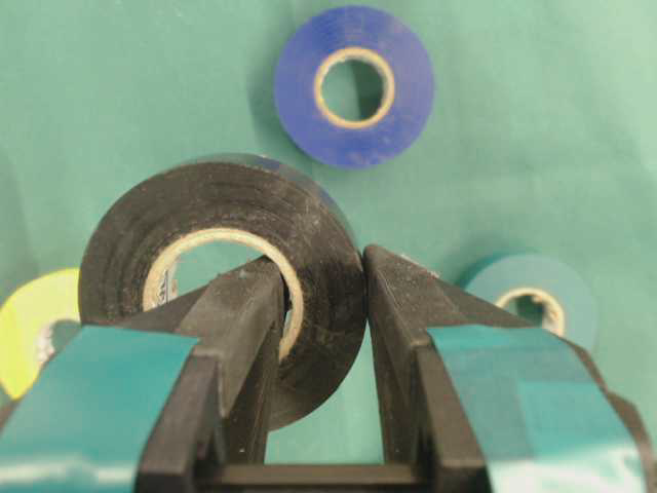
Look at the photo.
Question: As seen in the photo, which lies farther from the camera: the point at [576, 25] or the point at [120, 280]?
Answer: point at [576, 25]

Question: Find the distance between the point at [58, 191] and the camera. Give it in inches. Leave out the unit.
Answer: 13.1

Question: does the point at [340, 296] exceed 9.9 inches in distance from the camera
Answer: Nope.

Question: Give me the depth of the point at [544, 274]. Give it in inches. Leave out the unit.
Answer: 12.8

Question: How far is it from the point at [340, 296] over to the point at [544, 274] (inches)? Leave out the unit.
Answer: 8.8

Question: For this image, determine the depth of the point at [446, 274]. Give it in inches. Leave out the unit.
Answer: 13.5

